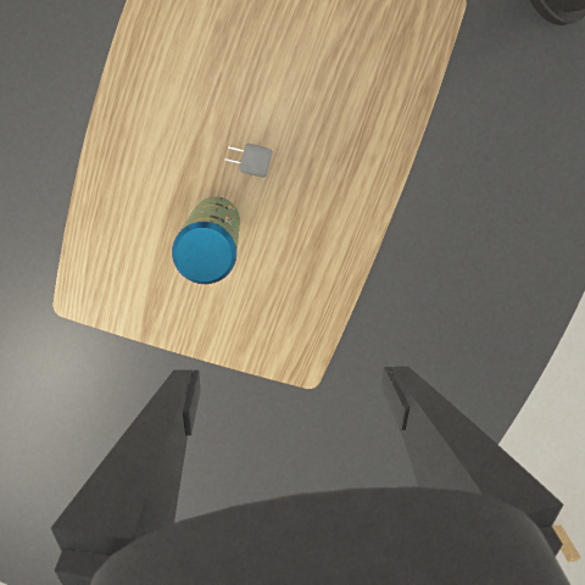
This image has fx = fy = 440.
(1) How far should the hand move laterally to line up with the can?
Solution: Left 5.0 centimeters.
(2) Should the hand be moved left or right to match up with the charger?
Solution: Left.
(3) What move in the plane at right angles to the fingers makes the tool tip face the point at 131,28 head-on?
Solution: Left 14.4 centimeters and up 19.4 centimeters.
